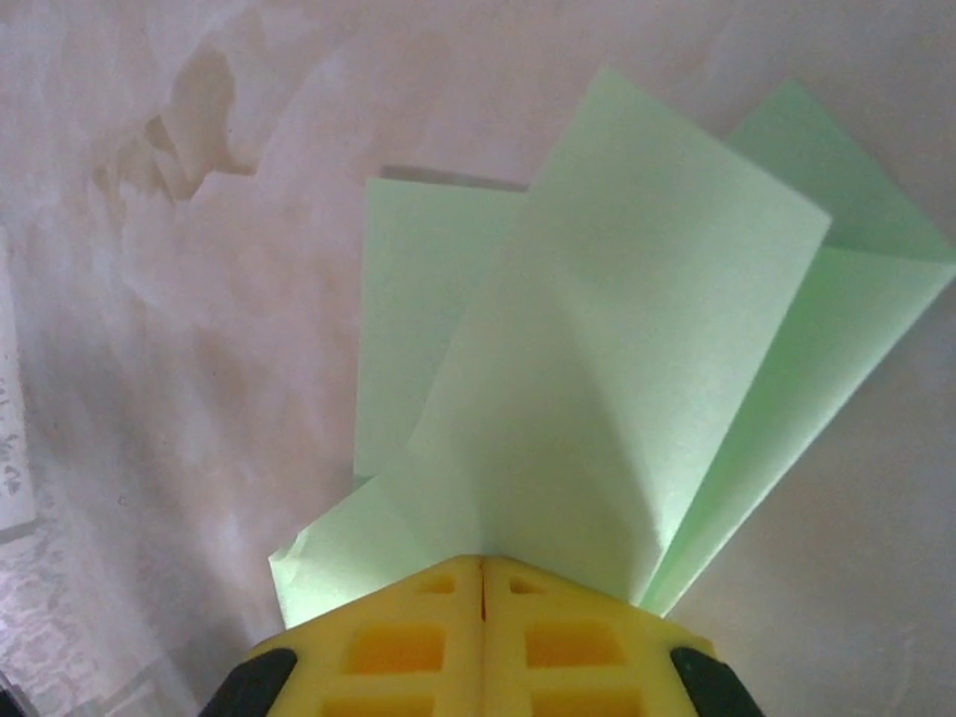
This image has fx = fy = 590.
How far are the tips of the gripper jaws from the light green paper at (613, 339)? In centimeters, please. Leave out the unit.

4.6

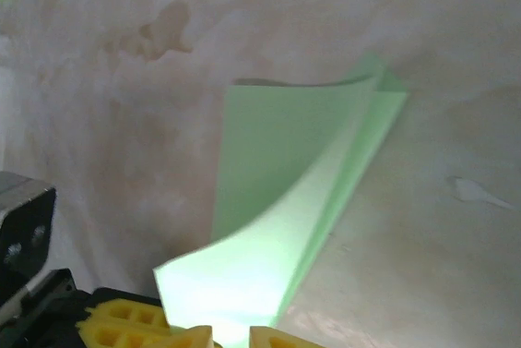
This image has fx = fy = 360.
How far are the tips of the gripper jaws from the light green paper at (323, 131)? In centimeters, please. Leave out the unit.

8.5

